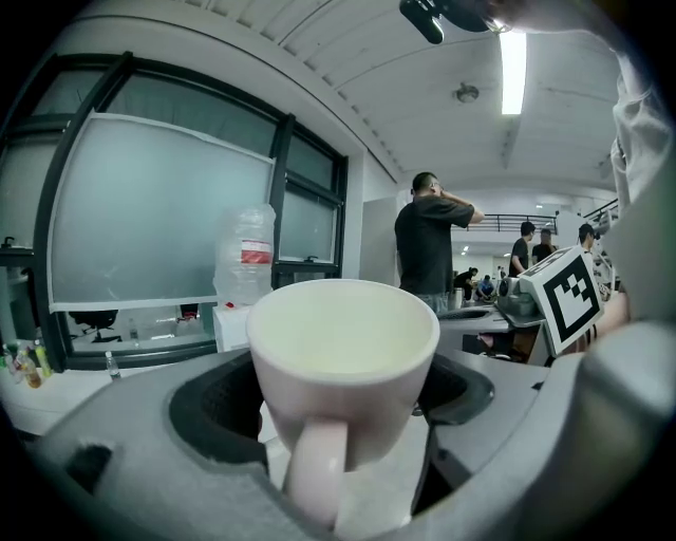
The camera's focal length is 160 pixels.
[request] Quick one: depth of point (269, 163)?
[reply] around 117.8 cm
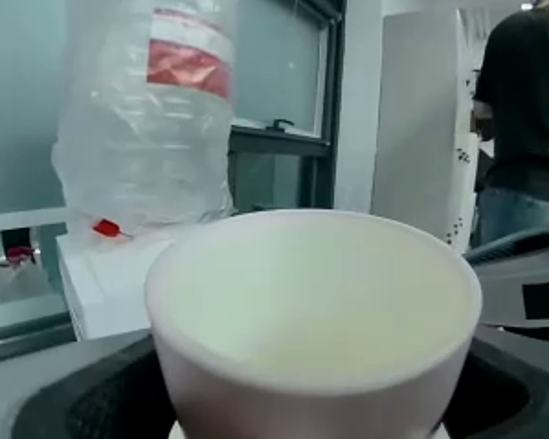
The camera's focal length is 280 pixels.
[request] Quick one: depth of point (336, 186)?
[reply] around 154.4 cm
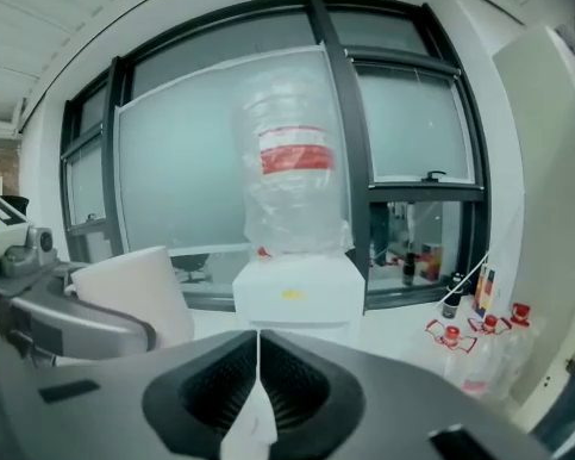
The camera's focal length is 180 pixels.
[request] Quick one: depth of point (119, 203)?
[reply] around 99.9 cm
